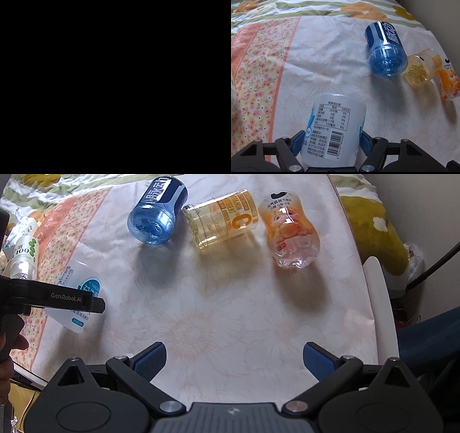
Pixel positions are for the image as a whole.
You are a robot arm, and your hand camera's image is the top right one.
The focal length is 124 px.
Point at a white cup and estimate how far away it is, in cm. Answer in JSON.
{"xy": [334, 130], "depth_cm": 10.5}
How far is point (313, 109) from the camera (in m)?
0.120
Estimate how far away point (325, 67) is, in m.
0.197
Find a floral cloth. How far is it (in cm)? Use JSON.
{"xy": [259, 80], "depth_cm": 18.5}
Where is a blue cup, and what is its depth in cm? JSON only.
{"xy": [385, 49], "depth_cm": 15.0}
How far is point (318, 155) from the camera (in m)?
0.102
